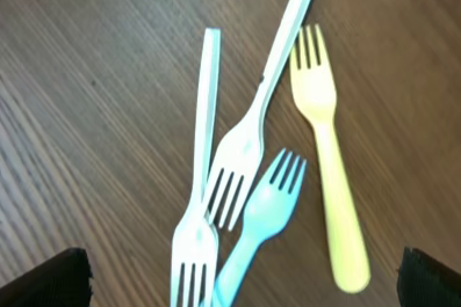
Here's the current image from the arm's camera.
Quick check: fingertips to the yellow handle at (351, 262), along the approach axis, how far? 98mm
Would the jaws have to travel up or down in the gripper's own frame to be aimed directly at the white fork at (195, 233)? Down
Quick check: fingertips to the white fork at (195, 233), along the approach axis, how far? 103mm
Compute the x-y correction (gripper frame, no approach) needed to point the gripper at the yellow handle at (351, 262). Right by 63mm; down by 96mm
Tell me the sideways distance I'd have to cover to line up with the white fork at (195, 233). Left by 30mm
